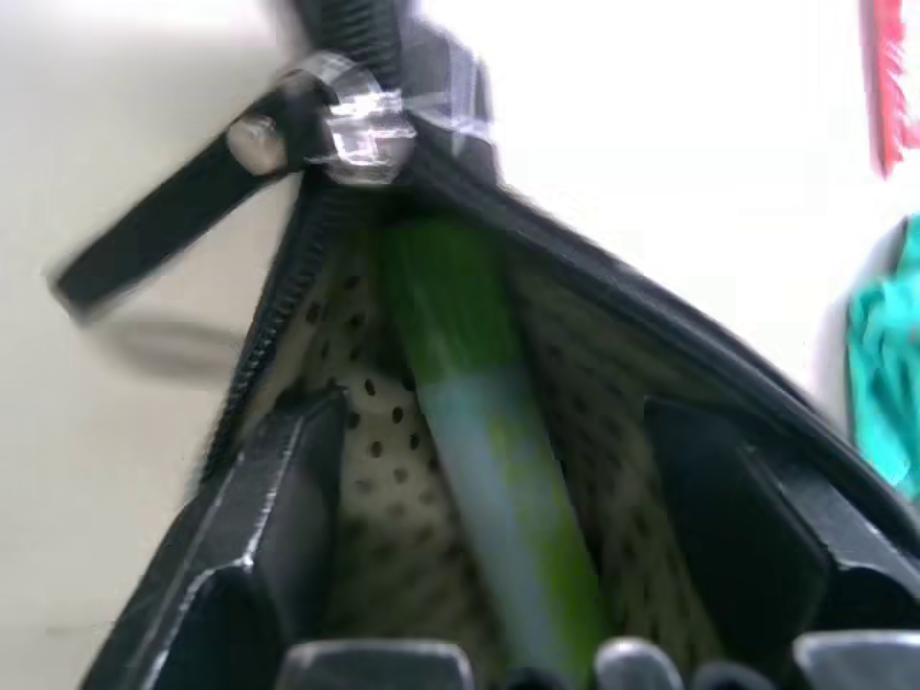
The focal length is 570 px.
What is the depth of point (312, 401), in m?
0.088
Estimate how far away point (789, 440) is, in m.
0.071
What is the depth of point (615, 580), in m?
0.116
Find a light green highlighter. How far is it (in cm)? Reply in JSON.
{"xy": [442, 279], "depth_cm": 11.2}
